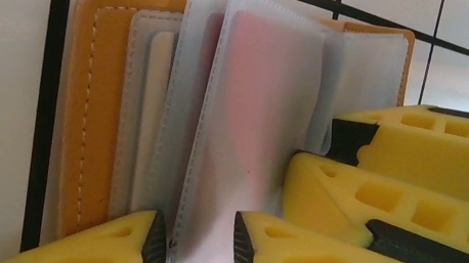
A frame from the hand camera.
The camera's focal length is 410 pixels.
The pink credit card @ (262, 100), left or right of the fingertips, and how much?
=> 0.7 in right.
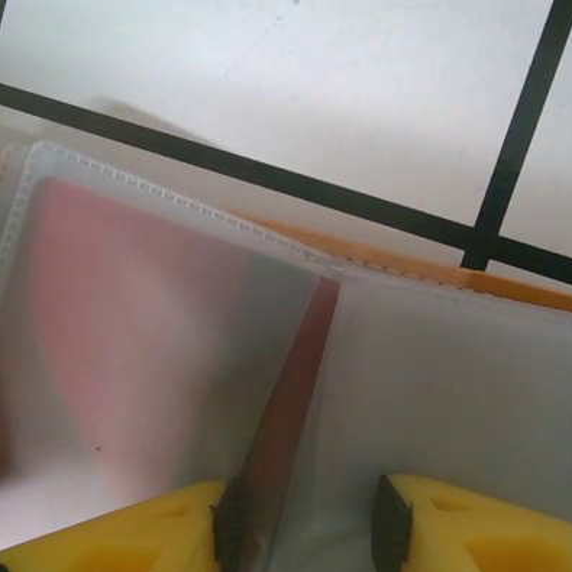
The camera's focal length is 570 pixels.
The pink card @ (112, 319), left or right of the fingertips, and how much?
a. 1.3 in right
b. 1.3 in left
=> b.
